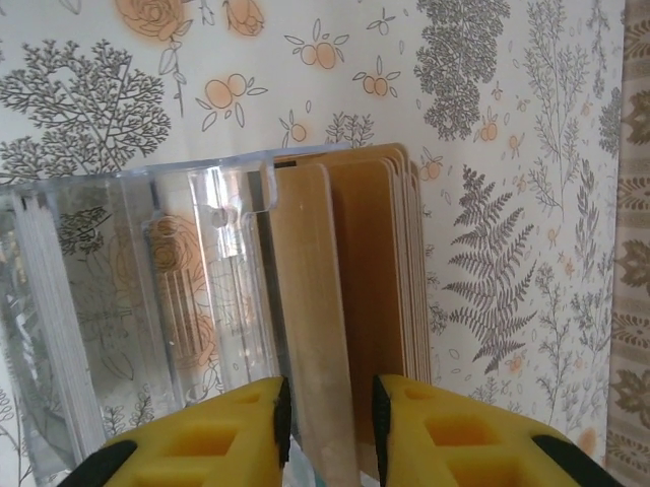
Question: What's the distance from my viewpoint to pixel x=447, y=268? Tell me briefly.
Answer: From the lens, pixel x=447, y=268 is about 10.4 inches away.

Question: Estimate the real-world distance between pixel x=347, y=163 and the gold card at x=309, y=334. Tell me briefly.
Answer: The gold card at x=309, y=334 lies at a distance from pixel x=347, y=163 of about 1.8 inches.

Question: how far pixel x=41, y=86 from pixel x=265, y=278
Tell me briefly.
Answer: The direct distance between pixel x=41, y=86 and pixel x=265, y=278 works out to 4.7 inches.

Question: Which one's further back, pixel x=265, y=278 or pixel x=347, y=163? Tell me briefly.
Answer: In this photo, of pixel x=265, y=278 and pixel x=347, y=163, the more distant one is pixel x=265, y=278.

